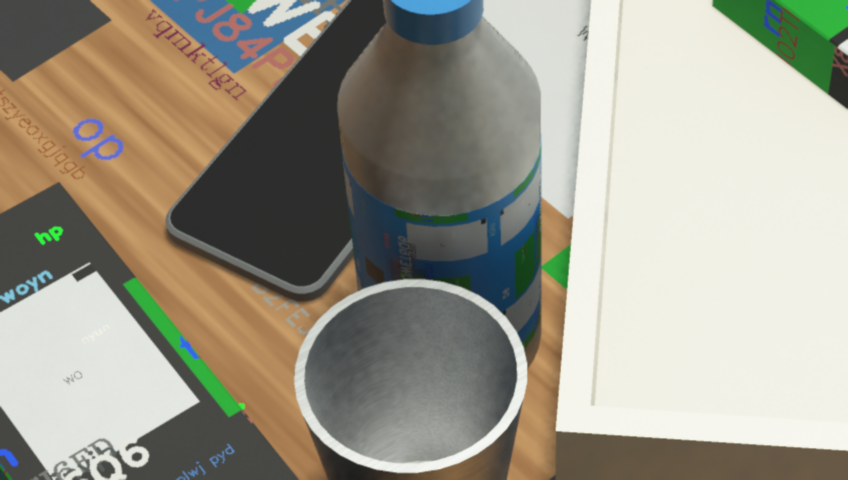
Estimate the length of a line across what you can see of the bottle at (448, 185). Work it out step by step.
True size: about 6.3 cm
Edges: (346, 185), (541, 185)
Size in pixels = 541 - 346 = 195 px
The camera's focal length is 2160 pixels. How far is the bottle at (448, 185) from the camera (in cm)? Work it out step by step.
Distance = focal length * true size / size in pixels = 2160 * 6.3 / 195 = 69.8 cm
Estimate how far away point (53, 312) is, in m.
0.705
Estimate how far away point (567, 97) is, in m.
0.845
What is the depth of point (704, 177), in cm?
81.3
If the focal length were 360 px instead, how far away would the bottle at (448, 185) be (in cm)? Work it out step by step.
Distance = focal length * true size / size in pixels = 360 * 6.3 / 195 = 11.6 cm
